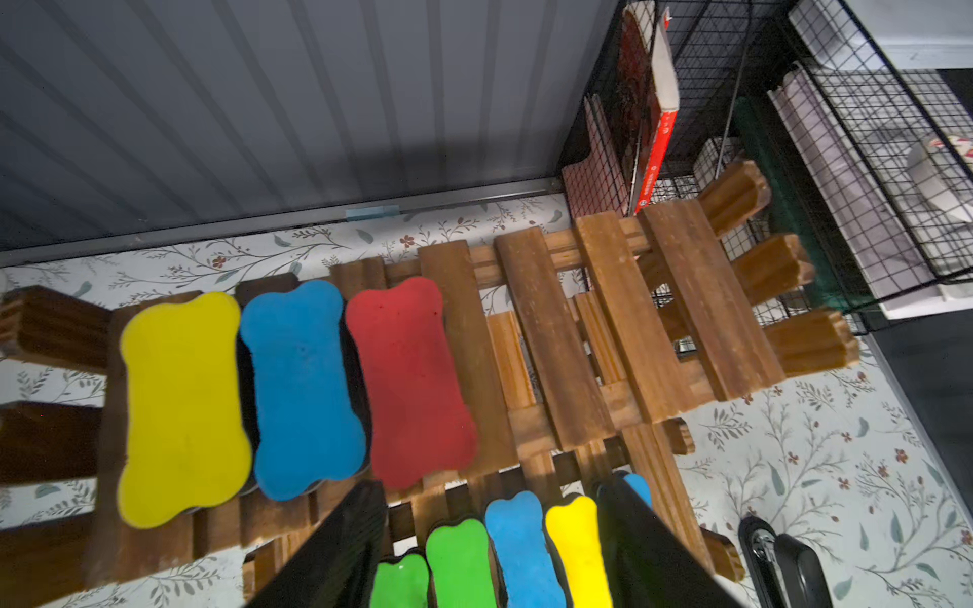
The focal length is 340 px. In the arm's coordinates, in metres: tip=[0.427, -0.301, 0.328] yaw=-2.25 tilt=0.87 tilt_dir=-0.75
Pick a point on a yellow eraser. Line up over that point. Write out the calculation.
Yellow eraser: at (187, 465)
Going straight down, the gripper lands at: (477, 485)
Error right in the image: about -0.096 m
Error up in the image: about 0.007 m
Image right, in the arm's axes = (cos(yaw), sin(yaw)) = (cos(-2.25), sin(-2.25)) = (-0.628, -0.778)
Image up, in the arm's axes = (-sin(yaw), cos(yaw)) = (0.778, -0.628)
Move = error right * image right + error up * image up = -0.096 * (-0.628, -0.778) + 0.007 * (0.778, -0.628) = (0.066, 0.070) m
Target = tip + move = (0.427, -0.301) + (0.066, 0.070) = (0.493, -0.231) m
Distance to move = sqrt(0.066^2 + 0.070^2) = 0.096 m
Lined up to begin with (within 0.02 m)? 0.096 >= 0.02, so no
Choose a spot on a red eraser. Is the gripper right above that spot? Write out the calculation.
Red eraser: at (423, 427)
Going straight down, the gripper lands at: (477, 485)
Error right in the image: about -0.019 m
Error up in the image: about 0.018 m
Image right, in the arm's axes = (cos(yaw), sin(yaw)) = (cos(-2.25), sin(-2.25)) = (-0.628, -0.778)
Image up, in the arm's axes = (-sin(yaw), cos(yaw)) = (0.778, -0.628)
Move = error right * image right + error up * image up = -0.019 * (-0.628, -0.778) + 0.018 * (0.778, -0.628) = (0.026, 0.003) m
Target = tip + move = (0.427, -0.301) + (0.026, 0.003) = (0.453, -0.298) m
Distance to move = sqrt(0.026^2 + 0.003^2) = 0.026 m
Lined up (within 0.02 m)? 0.026 >= 0.02, so no
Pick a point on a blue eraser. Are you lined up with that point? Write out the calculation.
Blue eraser: at (312, 433)
Going straight down, the gripper lands at: (477, 485)
Error right in the image: about -0.058 m
Error up in the image: about 0.016 m
Image right, in the arm's axes = (cos(yaw), sin(yaw)) = (cos(-2.25), sin(-2.25)) = (-0.628, -0.778)
Image up, in the arm's axes = (-sin(yaw), cos(yaw)) = (0.778, -0.628)
Move = error right * image right + error up * image up = -0.058 * (-0.628, -0.778) + 0.016 * (0.778, -0.628) = (0.049, 0.035) m
Target = tip + move = (0.427, -0.301) + (0.049, 0.035) = (0.476, -0.266) m
Distance to move = sqrt(0.049^2 + 0.035^2) = 0.060 m
Lined up (within 0.02 m)? 0.060 >= 0.02, so no
